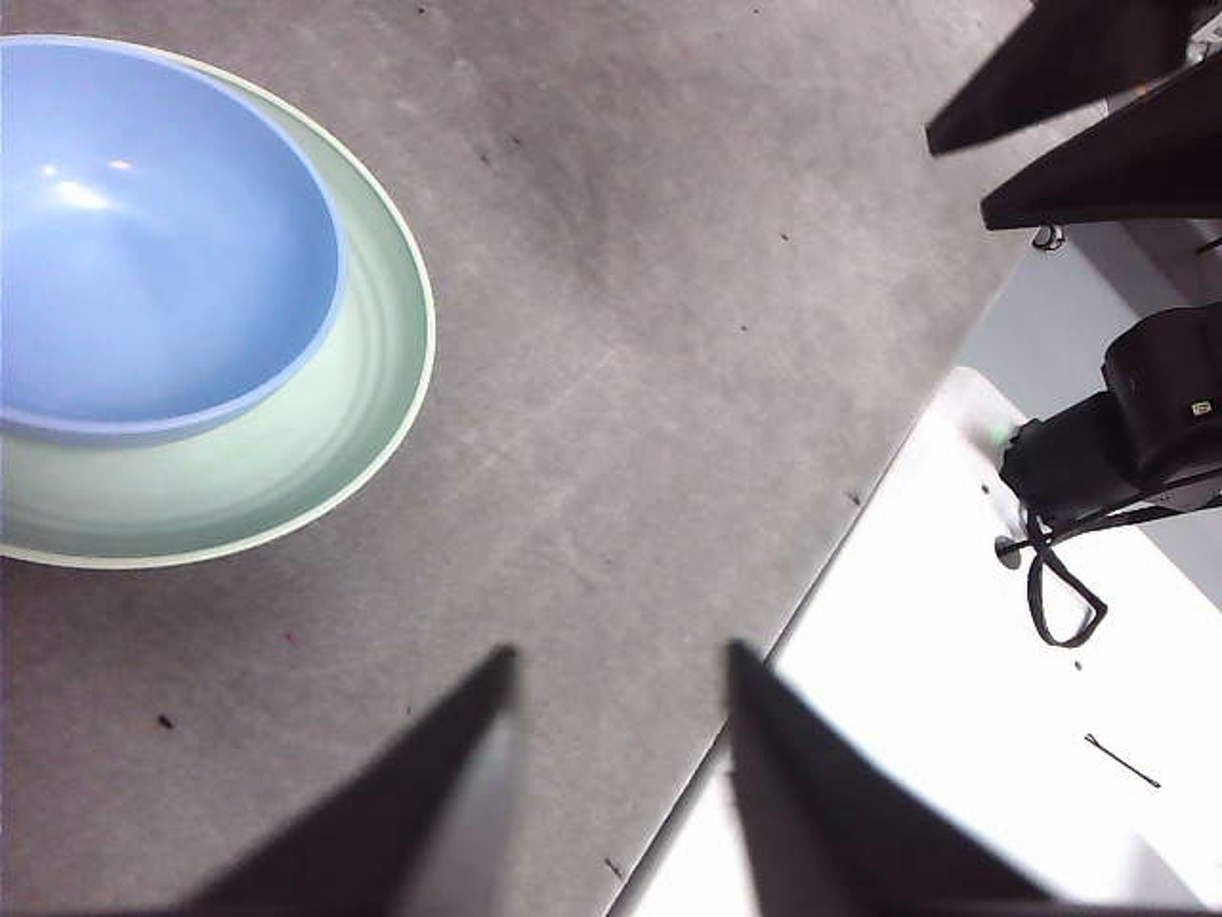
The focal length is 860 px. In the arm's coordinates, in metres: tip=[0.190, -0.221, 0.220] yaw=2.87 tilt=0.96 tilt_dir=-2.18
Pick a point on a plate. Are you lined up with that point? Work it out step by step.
Plate: pixel (289, 461)
Where the gripper would land if lowered straight down: (372, 836)
Error right in the image ≈ -0.049 m
Error up in the image ≈ 0.115 m
Image right, in the arm's axes = (cos(yaw), sin(yaw)) = (cos(2.87), sin(2.87)) = (-0.963, 0.268)
Image up, in the arm's axes = (-sin(yaw), cos(yaw)) = (-0.268, -0.963)
Move = error right * image right + error up * image up = -0.049 * (-0.963, 0.268) + 0.115 * (-0.268, -0.963) = (0.016, -0.124) m
Target = tip + move = (0.190, -0.221) + (0.016, -0.124) = (0.206, -0.345) m
Distance to move = sqrt(0.016^2 + (-0.124)^2) = 0.125 m
Lined up (within 0.02 m)? 0.125 >= 0.02, so no
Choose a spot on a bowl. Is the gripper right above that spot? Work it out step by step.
Bowl: pixel (163, 237)
Where the gripper would land if lowered straight down: (372, 836)
Error right in the image ≈ -0.106 m
Error up in the image ≈ 0.190 m
Image right, in the arm's axes = (cos(yaw), sin(yaw)) = (cos(2.87), sin(2.87)) = (-0.963, 0.268)
Image up, in the arm's axes = (-sin(yaw), cos(yaw)) = (-0.268, -0.963)
Move = error right * image right + error up * image up = -0.106 * (-0.963, 0.268) + 0.190 * (-0.268, -0.963) = (0.051, -0.211) m
Target = tip + move = (0.190, -0.221) + (0.051, -0.211) = (0.241, -0.432) m
Distance to move = sqrt(0.051^2 + (-0.211)^2) = 0.217 m
Lined up (within 0.02 m)? 0.217 >= 0.02, so no
